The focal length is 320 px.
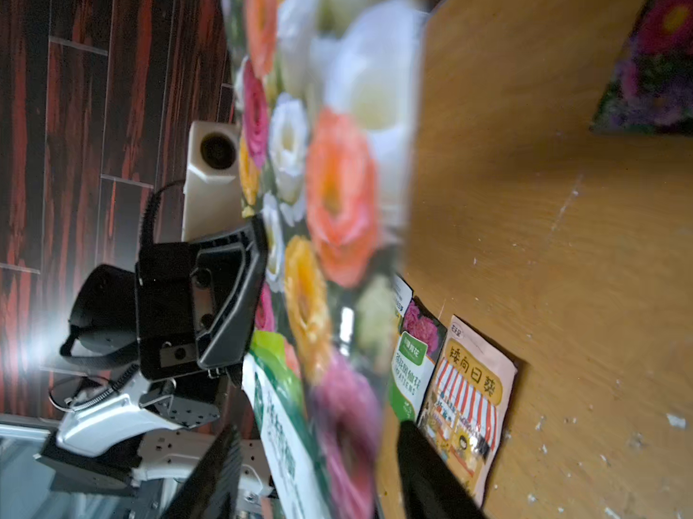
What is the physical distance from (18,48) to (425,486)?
3.073ft

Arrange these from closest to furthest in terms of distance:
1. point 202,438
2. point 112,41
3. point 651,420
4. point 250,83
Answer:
point 250,83 → point 651,420 → point 202,438 → point 112,41

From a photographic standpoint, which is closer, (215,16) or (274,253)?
(274,253)

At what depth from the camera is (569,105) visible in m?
0.271

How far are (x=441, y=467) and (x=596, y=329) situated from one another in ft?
0.670

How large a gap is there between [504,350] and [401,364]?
191 mm

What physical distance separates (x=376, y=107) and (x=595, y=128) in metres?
0.268

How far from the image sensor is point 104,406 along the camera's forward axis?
0.309 metres

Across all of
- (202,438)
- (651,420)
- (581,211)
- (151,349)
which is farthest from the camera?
(202,438)

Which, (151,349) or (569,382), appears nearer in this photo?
(151,349)

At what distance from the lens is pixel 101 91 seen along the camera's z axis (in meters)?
0.603

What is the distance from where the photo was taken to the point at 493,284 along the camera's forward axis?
1.040ft

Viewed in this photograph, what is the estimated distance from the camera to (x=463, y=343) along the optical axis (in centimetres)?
34.0

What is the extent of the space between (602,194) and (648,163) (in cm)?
2.7

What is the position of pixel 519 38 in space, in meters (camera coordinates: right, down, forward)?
(0.172, -0.209, 0.343)

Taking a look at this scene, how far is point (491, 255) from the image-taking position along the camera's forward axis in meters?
0.326

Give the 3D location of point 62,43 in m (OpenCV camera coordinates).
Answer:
(-0.568, -0.404, 0.573)

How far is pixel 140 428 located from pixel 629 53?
54.5cm

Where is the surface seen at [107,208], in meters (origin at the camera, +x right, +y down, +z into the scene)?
(-0.535, -0.107, 0.652)

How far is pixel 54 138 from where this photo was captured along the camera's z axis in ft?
1.980

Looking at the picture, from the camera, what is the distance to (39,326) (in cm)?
67.6

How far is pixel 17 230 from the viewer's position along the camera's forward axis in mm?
625

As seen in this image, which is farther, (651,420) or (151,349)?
(651,420)
